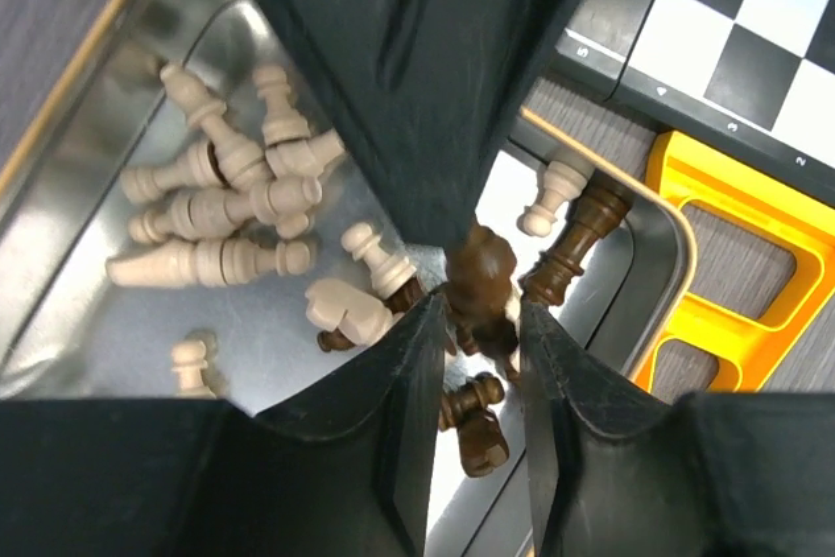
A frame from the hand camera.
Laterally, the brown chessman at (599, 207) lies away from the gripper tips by 4.4 cm to the right.
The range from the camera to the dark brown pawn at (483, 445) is 19.0 cm.
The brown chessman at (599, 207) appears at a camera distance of 20.9 cm.
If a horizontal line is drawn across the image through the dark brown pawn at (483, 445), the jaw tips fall above it.
